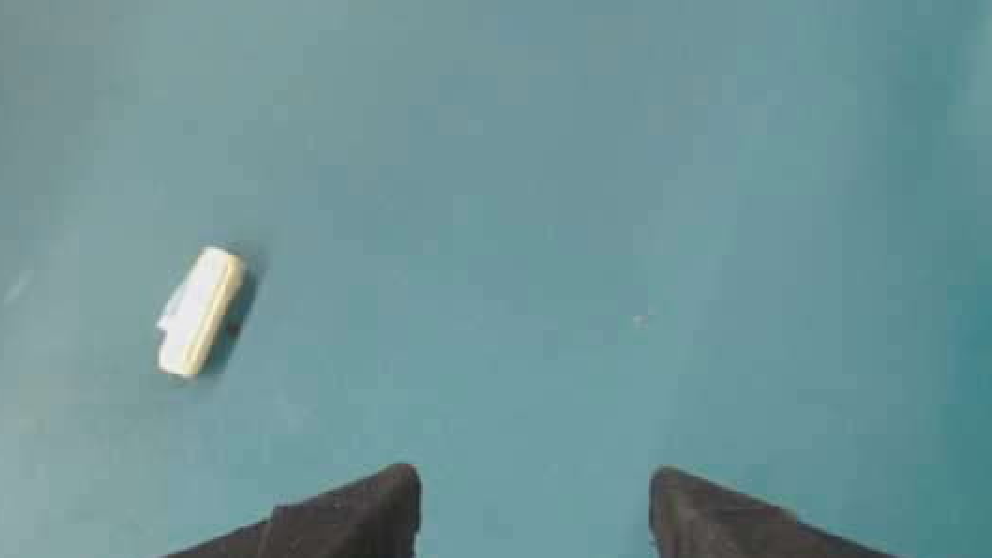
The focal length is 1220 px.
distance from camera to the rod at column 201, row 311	22 cm
